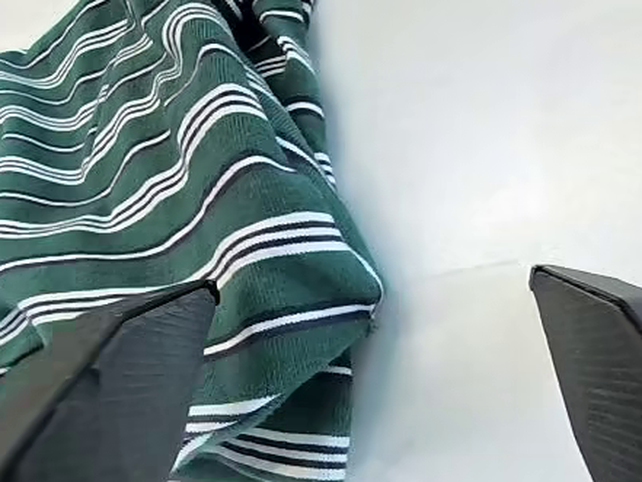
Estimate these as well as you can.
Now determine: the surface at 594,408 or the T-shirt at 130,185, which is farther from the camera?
the T-shirt at 130,185

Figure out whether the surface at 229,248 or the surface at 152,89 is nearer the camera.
the surface at 229,248

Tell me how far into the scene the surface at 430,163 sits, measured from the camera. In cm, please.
14 cm

